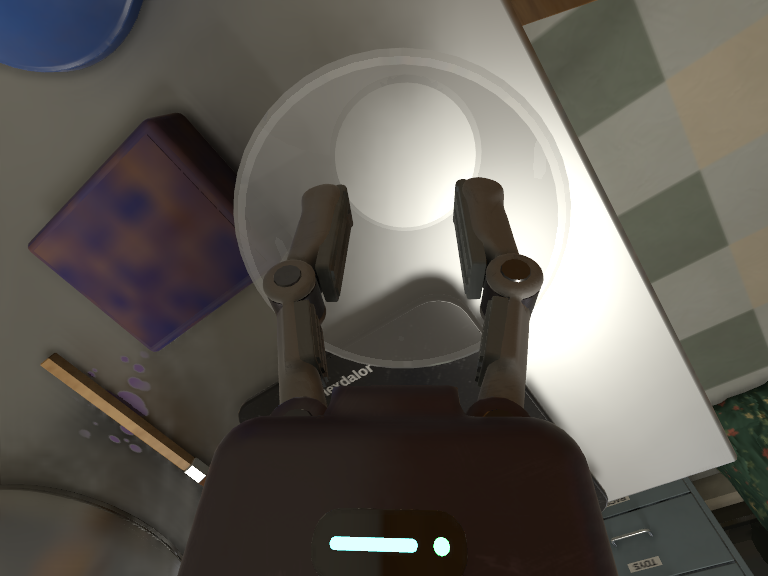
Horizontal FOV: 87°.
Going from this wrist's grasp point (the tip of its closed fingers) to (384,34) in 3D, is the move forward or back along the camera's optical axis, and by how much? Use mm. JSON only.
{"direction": "forward", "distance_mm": 49}

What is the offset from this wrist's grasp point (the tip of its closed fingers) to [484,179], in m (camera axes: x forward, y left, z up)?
(-0.003, -0.024, 0.012)

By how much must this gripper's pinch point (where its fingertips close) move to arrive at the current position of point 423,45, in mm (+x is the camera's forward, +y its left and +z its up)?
(50, -11, 83)

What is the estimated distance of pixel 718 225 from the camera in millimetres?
1078

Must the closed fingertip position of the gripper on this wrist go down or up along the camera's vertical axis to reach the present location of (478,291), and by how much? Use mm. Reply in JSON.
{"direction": "down", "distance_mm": 20}

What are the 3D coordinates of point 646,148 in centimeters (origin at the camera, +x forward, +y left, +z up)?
(99.6, -65.1, 34.6)

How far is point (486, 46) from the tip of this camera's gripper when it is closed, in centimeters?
10.2

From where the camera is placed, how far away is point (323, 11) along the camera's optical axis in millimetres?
165

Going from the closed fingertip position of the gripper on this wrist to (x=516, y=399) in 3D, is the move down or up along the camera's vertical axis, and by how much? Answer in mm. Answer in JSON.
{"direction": "down", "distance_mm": 41}

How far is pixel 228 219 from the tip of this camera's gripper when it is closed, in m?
0.10

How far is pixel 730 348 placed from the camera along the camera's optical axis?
1264 millimetres

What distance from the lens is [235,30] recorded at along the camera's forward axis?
0.17m

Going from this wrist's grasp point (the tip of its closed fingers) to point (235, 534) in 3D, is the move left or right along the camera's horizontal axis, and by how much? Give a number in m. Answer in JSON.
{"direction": "left", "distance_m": 0.024}

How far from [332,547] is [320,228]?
7.6cm

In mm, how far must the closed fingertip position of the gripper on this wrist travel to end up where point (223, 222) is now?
99

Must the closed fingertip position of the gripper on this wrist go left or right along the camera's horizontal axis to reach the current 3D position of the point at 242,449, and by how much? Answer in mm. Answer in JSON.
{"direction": "left", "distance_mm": 26}

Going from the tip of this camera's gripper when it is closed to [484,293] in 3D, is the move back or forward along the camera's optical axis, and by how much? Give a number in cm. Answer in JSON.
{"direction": "back", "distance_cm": 2.0}

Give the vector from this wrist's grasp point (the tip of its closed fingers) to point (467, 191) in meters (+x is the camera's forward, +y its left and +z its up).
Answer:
(-0.006, -0.018, 0.008)

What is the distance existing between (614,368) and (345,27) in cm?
23.4

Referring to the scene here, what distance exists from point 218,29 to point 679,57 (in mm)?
1111
